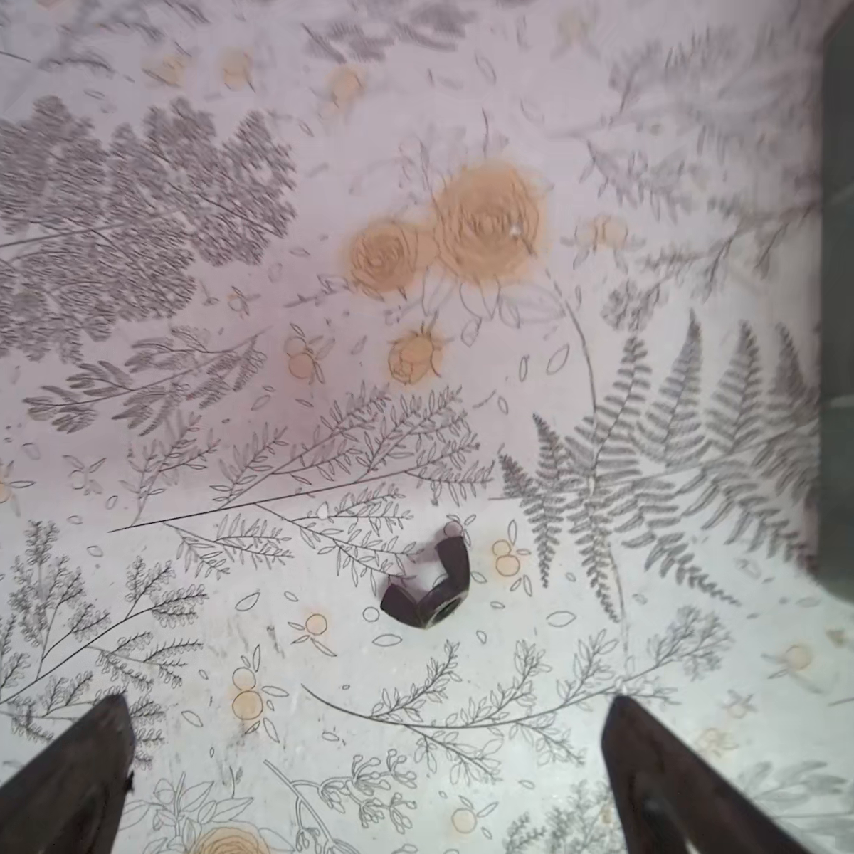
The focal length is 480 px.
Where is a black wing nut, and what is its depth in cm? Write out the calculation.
Pixel: (451, 581)
Opposite edges: (397, 620), (468, 557)
Size in the image = sqrt((468 - 397)**2 + (620 - 557)**2) = 95 px
Real size ~ 3.5 cm
Depth = focal length * real size / size in the image = 480 * 3.5 / 95 = 17.7 cm
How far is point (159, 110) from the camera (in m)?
0.203
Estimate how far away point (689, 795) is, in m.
0.069
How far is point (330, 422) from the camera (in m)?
0.194
